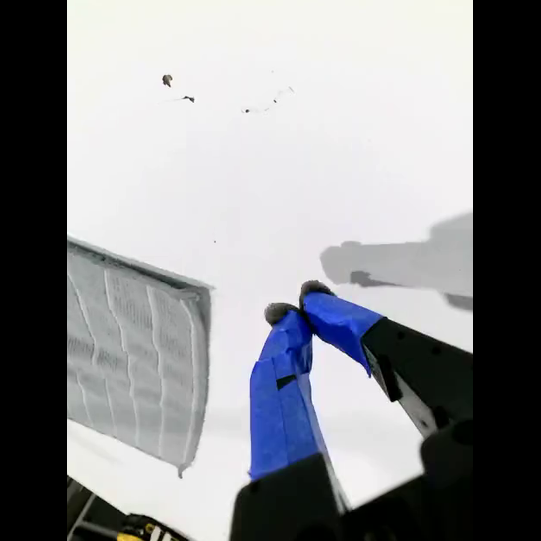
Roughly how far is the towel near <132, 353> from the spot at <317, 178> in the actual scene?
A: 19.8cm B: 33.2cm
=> A
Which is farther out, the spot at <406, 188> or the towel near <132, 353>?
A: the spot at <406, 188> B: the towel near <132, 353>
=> B
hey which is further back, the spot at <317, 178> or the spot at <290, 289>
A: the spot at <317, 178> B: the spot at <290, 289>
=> B
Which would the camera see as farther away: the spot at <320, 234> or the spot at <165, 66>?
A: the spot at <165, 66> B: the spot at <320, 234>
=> B
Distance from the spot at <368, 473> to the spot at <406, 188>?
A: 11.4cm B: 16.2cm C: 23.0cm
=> C
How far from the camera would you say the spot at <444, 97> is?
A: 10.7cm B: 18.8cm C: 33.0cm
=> A
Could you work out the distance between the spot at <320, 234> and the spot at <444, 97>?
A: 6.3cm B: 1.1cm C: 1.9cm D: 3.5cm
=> A
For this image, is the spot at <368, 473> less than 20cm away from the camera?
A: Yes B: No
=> B
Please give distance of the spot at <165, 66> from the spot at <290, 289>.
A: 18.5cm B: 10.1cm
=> B
